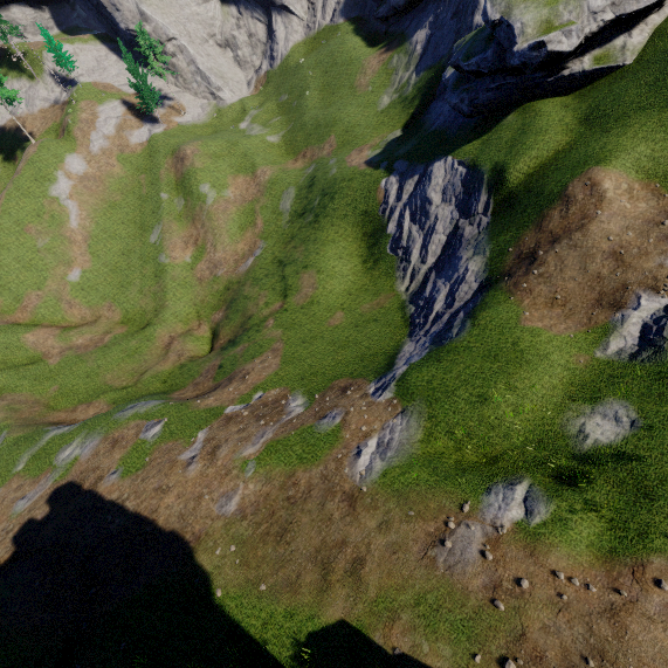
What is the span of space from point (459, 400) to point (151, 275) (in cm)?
4352

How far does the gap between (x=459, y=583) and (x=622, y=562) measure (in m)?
5.30

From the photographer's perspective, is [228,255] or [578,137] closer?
[578,137]

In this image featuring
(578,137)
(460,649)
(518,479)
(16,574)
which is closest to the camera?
(460,649)

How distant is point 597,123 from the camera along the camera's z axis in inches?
945

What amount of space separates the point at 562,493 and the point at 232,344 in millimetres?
30419

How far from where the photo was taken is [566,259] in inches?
831

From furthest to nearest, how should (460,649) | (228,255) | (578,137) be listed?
(228,255) → (578,137) → (460,649)

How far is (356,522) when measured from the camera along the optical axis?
54.7 ft

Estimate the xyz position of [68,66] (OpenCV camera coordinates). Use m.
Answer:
(-40.96, -41.38, 58.74)

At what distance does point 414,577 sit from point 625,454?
31.0 ft

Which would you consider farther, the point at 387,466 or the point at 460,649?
the point at 387,466

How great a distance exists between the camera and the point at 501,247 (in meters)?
25.2

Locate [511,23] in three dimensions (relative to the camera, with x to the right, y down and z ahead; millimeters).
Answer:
(11938, -20787, 24976)

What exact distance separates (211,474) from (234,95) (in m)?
65.6

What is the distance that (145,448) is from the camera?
25.4 metres

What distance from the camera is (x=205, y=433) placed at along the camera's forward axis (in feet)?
82.3

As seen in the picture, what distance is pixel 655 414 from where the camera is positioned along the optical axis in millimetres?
14641

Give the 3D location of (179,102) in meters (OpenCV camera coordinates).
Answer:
(-25.62, -38.53, 62.89)

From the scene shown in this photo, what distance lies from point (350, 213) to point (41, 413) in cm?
3557

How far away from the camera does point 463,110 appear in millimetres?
32389

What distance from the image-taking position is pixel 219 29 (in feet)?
210

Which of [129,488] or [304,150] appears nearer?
[129,488]
